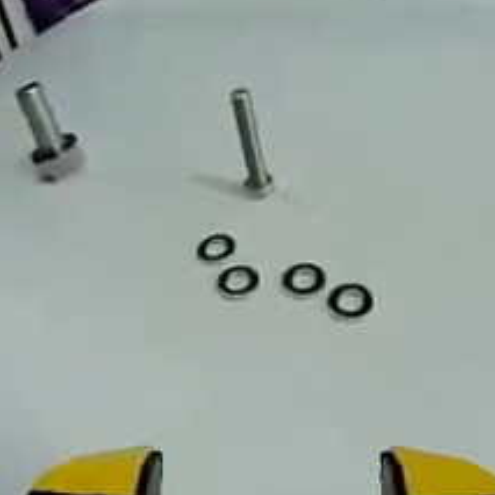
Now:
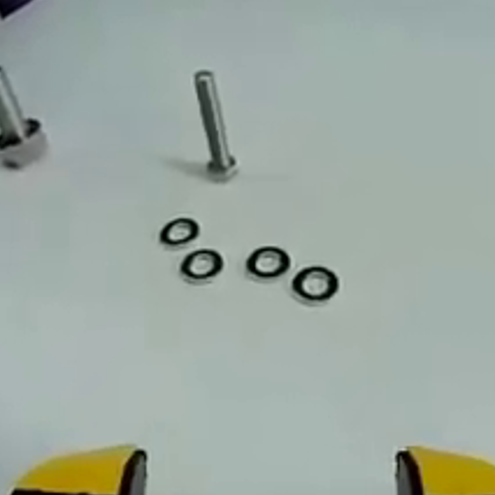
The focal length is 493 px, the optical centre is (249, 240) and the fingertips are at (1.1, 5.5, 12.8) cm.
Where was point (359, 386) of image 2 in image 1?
[388, 402]
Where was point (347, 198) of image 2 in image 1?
[382, 215]
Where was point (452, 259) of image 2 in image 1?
[484, 276]
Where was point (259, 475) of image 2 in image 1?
[283, 487]
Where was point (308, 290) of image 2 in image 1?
[342, 307]
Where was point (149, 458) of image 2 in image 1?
[164, 460]
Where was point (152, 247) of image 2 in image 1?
[188, 262]
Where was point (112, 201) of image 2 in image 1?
[148, 216]
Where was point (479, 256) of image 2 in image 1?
out of view
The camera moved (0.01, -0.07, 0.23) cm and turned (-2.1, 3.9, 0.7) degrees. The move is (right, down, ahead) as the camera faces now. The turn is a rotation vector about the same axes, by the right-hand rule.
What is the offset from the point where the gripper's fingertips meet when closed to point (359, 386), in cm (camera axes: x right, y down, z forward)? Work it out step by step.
Same point in image 1: (388, 402)
Lens distortion: too large to triangulate
Depth ≈ 17.4 cm
Right of the camera ≈ 4.1 cm
Down from the camera ≈ 5.4 cm
Offset = (right, down, depth) - fingertips = (4.1, 5.4, 17.4) - (1.1, 5.5, 12.8) = (3.0, -0.1, 4.6) cm
Between the fingers? no
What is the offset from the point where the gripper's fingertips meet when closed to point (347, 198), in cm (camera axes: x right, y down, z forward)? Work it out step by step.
Same point in image 1: (382, 215)
Lens distortion: small
Corrected for the turn = (382, 215) rotated by (2.1, -3.9, -0.7) degrees = (346, 196)
Disparity in y = 196 - 198 = -2 px, too small to triangulate
Depth ≈ 24.4 cm
Right of the camera = (x - centre x) × depth / focal length = (347 - 249) × 24.4 / 493 = 4.9 cm
Down from the camera = (y - centre y) × depth / focal length = (198 - 240) × 24.4 / 493 = -2.1 cm
Offset = (right, down, depth) - fingertips = (4.9, -2.1, 24.4) - (1.1, 5.5, 12.8) = (3.8, -7.6, 11.6) cm
Between the fingers? no
